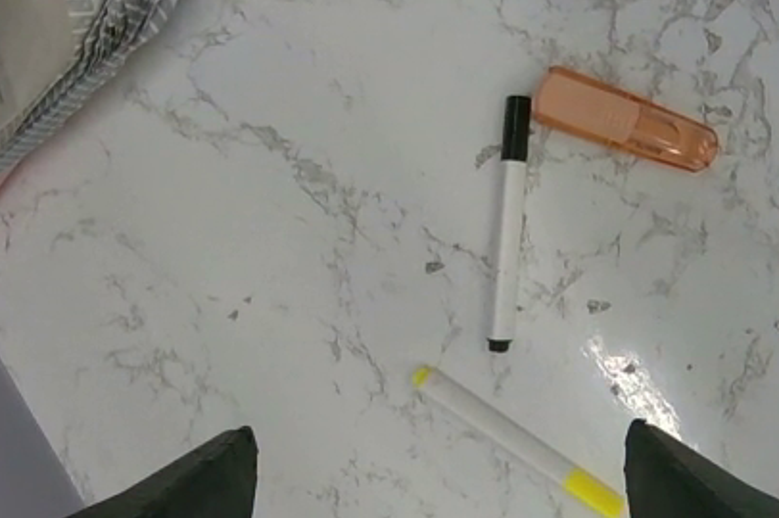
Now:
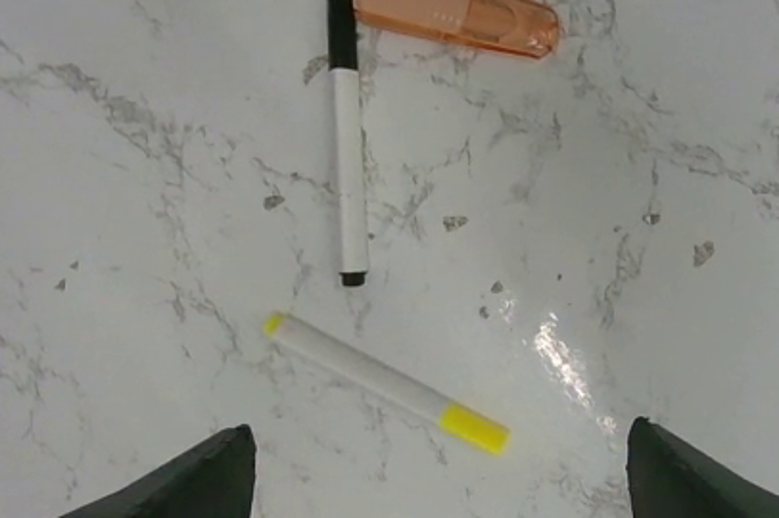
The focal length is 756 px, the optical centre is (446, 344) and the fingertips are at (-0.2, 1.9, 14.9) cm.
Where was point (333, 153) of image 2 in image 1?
[495, 232]
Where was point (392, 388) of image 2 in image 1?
[521, 446]
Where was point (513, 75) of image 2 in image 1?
[668, 183]
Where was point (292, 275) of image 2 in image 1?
[443, 333]
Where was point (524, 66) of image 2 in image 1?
[680, 176]
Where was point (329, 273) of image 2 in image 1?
[476, 336]
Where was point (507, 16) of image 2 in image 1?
[671, 132]
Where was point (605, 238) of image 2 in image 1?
[737, 338]
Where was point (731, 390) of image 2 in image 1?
out of view
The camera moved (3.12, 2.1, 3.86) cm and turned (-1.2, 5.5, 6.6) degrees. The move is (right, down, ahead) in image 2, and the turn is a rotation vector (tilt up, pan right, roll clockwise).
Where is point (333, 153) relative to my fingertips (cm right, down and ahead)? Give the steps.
Same point in image 1: (495, 232)
Lens distortion: small
With the camera's turn undone = (495, 232) rotated by (1.2, -5.5, -6.6) degrees = (408, 215)
Parallax in x = 408 - 333 = 75 px
Pixels from centre = 408 - 446 = -38 px
Depth = (focal length * move right - pixels from centre * move ahead) / parallax = (756 * 3.12 - (-38) * 3.86) / 75 = (2358.72 - (-146.68)) / 75 = 2505.4 / 75 = 33.4 cm
Right of the camera = (x - centre x) * depth / focal length = (333 - 446) * 33.4 / 756 = -5.0 cm
Down from the camera = (y - centre y) * depth / focal length = (153 - 344) * 33.4 / 756 = -8.4 cm
From the fingertips = (right, down, depth) - fingertips = (-5.0, -8.4, 33.4) - (-0.2, 1.9, 14.9) = (-4.8, -10.3, 18.5) cm
Would the fingertips close on that exact spot? no
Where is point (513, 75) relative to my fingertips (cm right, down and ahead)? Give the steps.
Same point in image 1: (668, 183)
Lens distortion: small
With the camera's turn undone = (668, 183) rotated by (1.2, -5.5, -6.6) degrees = (572, 150)
Parallax in y = 150 - 75 = 75 px
Pixels from centre = 150 - 344 = -194 px
Depth = (focal length * move down - pixels from centre * move ahead) / parallax = (756 * 2.1 - (-194) * 3.86) / 75 = (1587.6 - (-748.84)) / 75 = 2336.44 / 75 = 31.2 cm
Right of the camera = (x - centre x) * depth / focal length = (513 - 446) * 31.2 / 756 = 2.8 cm
Down from the camera = (y - centre y) * depth / focal length = (75 - 344) * 31.2 / 756 = -11.1 cm
From the fingertips = (right, down, depth) - fingertips = (2.8, -11.1, 31.2) - (-0.2, 1.9, 14.9) = (3.0, -13.0, 16.3) cm
Would the fingertips close on that exact spot? no
